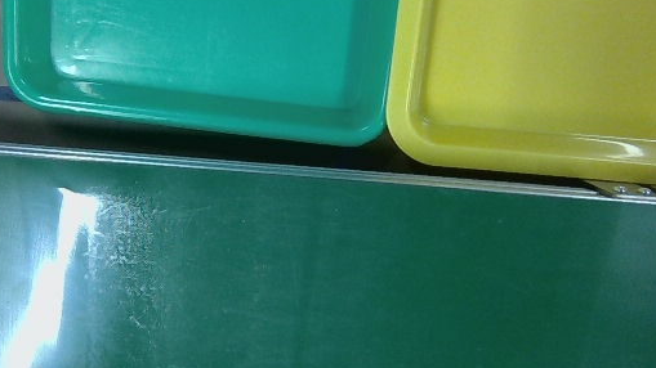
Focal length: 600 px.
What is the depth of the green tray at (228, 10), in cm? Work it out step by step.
Actual size ≈ 24.4 cm
Edge pixels: (4, 16), (395, 16)
Apparent size = 395 - 4 = 391 px
Depth = focal length * actual size / apparent size = 600 * 24.4 / 391 = 37.4 cm
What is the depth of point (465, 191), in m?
0.348
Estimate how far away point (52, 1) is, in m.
0.392
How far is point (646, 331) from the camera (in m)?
0.366
